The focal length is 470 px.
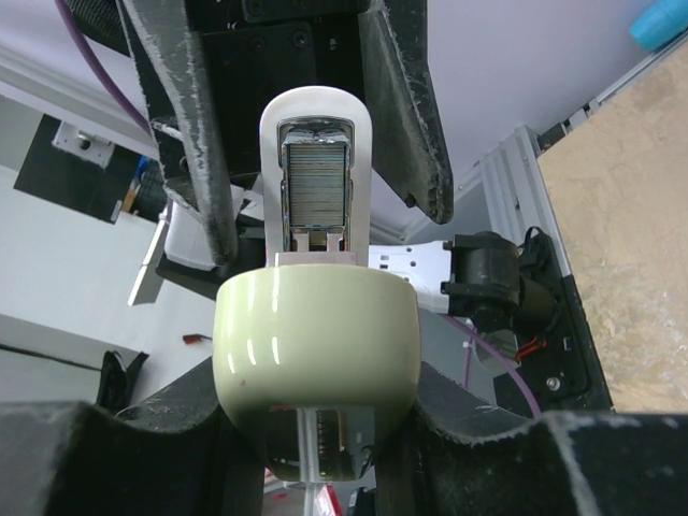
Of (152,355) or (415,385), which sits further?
(152,355)

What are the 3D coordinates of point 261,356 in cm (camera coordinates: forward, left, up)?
(7.7, 1.4, -1.6)

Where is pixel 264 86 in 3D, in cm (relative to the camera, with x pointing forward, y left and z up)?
(16.6, 2.8, 6.1)

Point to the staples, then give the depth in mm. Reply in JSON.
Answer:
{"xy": [318, 184], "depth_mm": 112}

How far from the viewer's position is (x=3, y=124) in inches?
107.46

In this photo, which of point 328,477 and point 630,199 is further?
point 630,199

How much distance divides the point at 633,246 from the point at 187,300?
2.633 m

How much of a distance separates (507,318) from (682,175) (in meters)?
0.217

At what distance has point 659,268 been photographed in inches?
17.83

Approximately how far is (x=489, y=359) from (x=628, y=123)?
316mm

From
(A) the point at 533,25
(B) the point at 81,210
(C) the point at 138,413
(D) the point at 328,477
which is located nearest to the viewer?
(C) the point at 138,413

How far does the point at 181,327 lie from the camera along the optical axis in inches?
105.98

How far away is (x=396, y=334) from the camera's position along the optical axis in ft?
0.269

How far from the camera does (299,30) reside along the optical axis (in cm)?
16.0

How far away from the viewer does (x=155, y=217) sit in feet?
9.941

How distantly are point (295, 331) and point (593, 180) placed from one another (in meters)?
0.574

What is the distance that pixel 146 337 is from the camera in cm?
257.3

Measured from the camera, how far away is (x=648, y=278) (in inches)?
18.02
